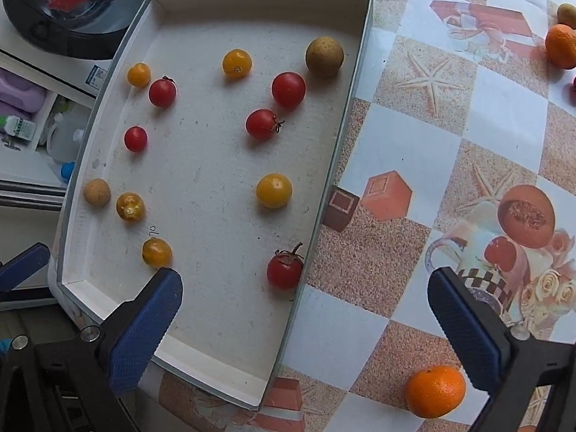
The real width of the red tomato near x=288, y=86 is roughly 2.2 cm.
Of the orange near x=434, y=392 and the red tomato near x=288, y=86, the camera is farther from the red tomato.
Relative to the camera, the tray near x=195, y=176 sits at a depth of 20.2 cm.
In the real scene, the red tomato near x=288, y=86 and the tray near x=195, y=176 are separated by 9.2 cm, point to point.
